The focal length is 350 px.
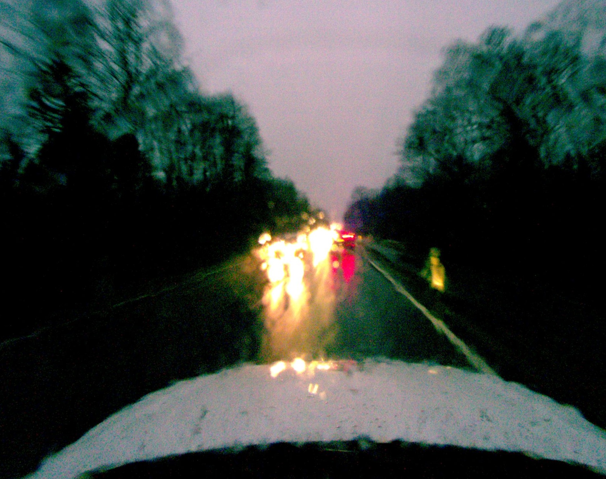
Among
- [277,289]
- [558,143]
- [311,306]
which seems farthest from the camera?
[558,143]

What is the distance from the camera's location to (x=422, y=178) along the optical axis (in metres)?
32.0

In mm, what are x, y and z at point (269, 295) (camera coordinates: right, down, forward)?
(-785, 1315, 8516)

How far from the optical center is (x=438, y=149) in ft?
68.3

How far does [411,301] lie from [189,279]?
8020 millimetres

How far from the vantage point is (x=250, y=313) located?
675 cm

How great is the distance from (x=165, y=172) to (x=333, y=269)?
22.3m

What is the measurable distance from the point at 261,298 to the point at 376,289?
2.97 m

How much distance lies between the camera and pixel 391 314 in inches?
249

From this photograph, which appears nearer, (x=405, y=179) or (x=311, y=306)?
(x=311, y=306)

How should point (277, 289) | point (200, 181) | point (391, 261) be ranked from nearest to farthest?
point (277, 289) → point (391, 261) → point (200, 181)

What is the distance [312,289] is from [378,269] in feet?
18.4

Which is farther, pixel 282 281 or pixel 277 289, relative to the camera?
pixel 282 281

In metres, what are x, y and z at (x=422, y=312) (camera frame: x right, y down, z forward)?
(2.29, 1.38, 6.57)

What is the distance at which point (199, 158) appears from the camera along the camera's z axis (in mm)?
33110

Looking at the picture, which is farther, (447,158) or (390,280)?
(447,158)

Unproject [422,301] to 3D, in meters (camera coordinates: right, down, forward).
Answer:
(2.43, 1.26, 6.97)

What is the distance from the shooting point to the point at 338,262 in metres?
23.7

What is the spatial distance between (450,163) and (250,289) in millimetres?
28041

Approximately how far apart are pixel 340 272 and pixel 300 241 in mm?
3402

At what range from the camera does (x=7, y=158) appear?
13.2 metres

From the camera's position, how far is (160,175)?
1164 inches

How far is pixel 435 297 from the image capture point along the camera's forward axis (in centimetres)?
804
